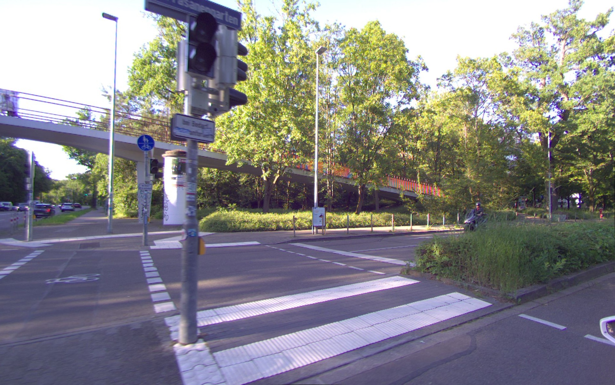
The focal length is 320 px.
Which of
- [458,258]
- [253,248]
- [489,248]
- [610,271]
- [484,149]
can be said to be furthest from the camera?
[484,149]

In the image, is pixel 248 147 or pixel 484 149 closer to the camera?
pixel 248 147

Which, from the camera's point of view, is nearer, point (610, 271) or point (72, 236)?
point (610, 271)

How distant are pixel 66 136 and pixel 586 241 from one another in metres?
23.5

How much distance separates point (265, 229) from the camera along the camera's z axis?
1590 centimetres

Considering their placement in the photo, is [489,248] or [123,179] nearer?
[489,248]

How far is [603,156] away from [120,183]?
4998 cm

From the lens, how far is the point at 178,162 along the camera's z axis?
56.4ft

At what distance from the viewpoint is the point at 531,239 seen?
19.7ft

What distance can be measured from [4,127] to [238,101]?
20.2 metres

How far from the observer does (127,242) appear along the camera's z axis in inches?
461

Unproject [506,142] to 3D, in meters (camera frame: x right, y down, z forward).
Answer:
(17.20, -4.35, 27.58)

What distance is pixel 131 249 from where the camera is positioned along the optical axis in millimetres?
10217

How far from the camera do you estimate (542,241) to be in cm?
600

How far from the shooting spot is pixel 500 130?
3082cm

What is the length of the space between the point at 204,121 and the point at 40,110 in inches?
749

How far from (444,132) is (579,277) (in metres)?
38.5

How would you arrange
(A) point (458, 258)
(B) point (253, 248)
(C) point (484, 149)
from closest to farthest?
(A) point (458, 258) < (B) point (253, 248) < (C) point (484, 149)

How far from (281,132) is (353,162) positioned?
16.0ft

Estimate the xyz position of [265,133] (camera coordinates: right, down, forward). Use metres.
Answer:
(-2.68, -3.53, 18.97)

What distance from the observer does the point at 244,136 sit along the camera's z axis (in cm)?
1865

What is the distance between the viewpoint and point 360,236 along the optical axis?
14.7 meters

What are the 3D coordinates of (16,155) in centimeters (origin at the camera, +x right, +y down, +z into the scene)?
(-7178, -921, 7713)
